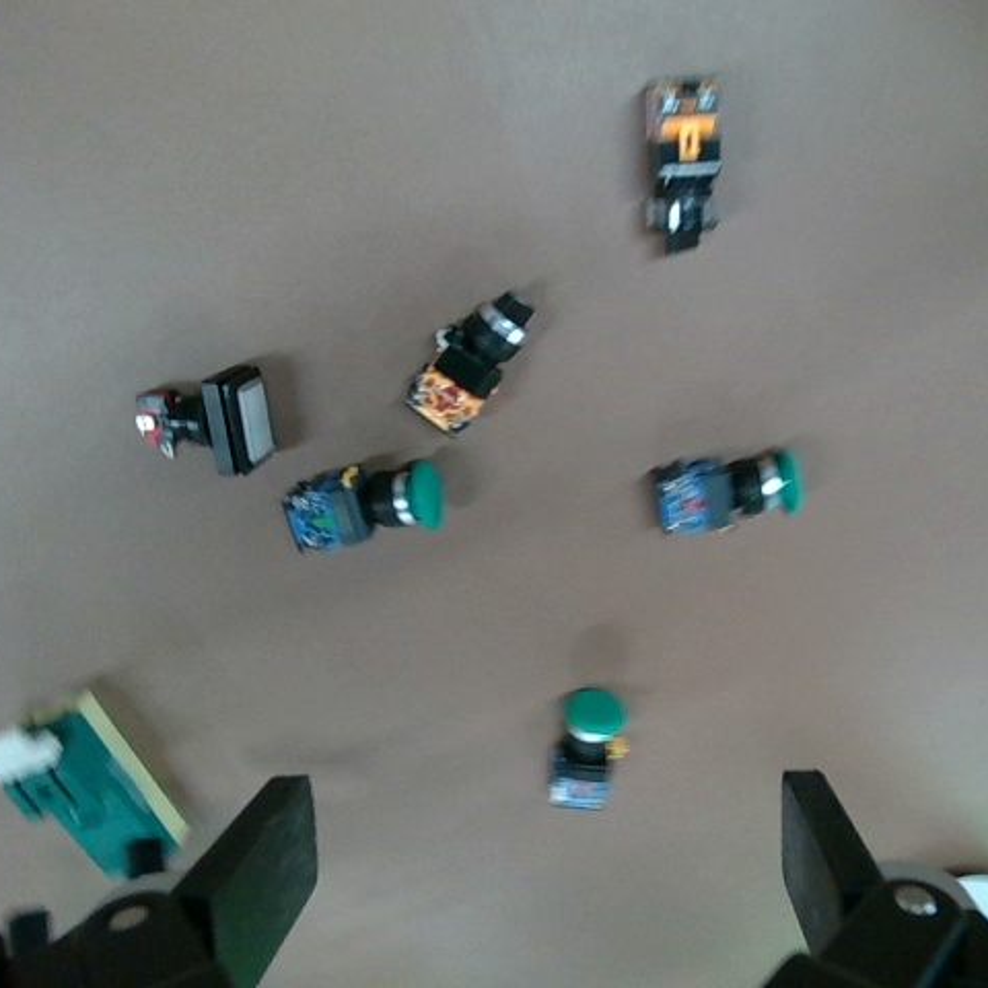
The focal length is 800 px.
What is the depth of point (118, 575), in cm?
45.6
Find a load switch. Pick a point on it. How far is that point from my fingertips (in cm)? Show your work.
Where the fingertips would meet: pixel (549, 787), depth ≈ 16.4 cm
Load switch: pixel (81, 779), depth ≈ 46.0 cm
Forward = object depth - fingertip depth = 46.0 - 16.4 = 29.6 cm
Right of the fingertips ≈ -29.3 cm
Down from the fingertips ≈ 10.5 cm
Straight-line distance = √(forward² + right² + down²) = √(29.6² + (-29.3)² + 10.5²) = 43.0 cm
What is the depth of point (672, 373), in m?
0.437
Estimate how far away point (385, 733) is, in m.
0.517
